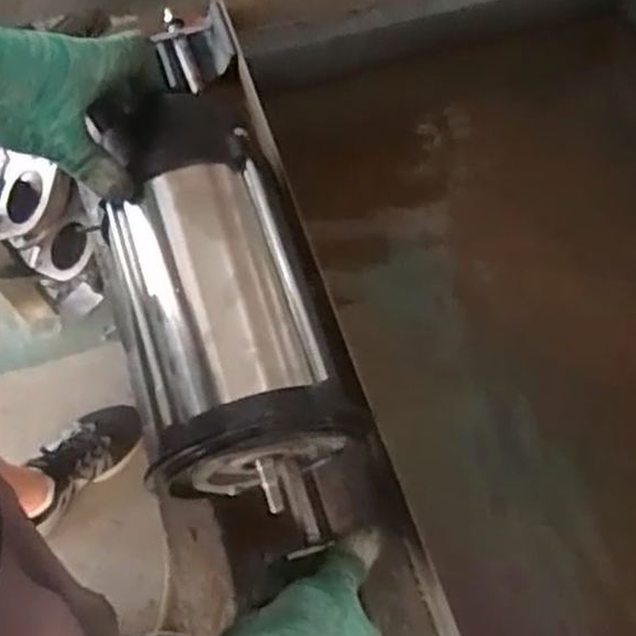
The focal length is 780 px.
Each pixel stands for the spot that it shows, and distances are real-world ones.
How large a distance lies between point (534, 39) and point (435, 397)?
1.318 ft

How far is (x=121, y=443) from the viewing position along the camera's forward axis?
4.302 feet

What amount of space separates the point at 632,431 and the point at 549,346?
11.7cm

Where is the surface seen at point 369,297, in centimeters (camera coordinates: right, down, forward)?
(5.7, -2.3, 85.9)

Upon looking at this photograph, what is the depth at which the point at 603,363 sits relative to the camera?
80.4cm

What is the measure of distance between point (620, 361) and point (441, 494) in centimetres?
23.5

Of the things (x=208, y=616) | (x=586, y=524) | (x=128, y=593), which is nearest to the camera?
(x=208, y=616)

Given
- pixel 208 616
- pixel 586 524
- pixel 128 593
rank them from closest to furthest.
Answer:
pixel 208 616
pixel 586 524
pixel 128 593

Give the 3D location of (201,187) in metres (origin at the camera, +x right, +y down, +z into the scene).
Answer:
(-0.075, -0.084, 0.504)

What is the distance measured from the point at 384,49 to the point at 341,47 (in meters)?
0.054

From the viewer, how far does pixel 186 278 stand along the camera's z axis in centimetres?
49.2

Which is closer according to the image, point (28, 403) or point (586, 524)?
point (586, 524)

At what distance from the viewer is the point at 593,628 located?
80.2 centimetres

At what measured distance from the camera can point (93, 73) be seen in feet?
1.592

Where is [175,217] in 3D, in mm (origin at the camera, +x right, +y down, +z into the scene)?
(-92, -65, 501)

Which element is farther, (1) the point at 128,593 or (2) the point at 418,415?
(1) the point at 128,593

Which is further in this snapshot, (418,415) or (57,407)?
(57,407)

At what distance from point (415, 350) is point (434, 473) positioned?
5.34 inches

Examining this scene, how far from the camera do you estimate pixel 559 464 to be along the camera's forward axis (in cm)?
82.5

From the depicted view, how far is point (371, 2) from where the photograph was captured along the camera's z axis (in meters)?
0.732

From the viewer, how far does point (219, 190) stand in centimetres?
50.4

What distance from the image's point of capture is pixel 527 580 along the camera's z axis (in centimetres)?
83.2

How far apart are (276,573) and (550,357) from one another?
0.463 m
